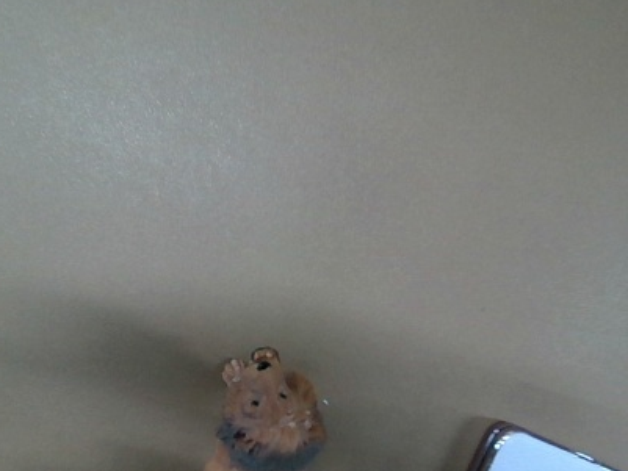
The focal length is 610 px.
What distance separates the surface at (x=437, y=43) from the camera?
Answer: 24.8 cm
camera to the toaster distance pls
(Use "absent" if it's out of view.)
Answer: absent
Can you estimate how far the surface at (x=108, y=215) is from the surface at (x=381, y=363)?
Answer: 12.3 cm
